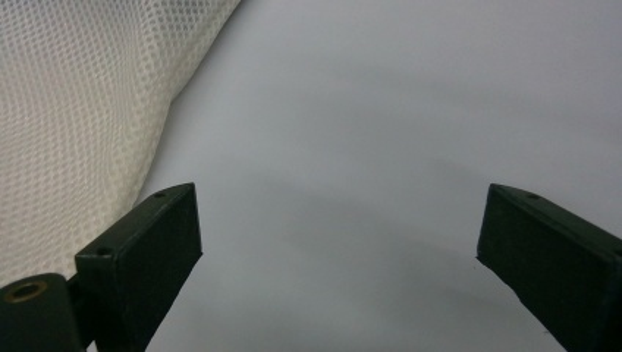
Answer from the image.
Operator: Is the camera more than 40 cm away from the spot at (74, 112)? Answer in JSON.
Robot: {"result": false}
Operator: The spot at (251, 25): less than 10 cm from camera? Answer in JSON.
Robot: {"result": false}
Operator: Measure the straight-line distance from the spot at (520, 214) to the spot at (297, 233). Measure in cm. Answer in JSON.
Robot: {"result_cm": 7.8}
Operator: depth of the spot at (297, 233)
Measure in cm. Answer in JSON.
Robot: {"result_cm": 13.0}
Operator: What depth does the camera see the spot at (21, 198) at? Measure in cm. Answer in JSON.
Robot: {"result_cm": 13.6}
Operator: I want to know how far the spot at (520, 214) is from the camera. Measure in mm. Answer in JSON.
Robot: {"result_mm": 77}
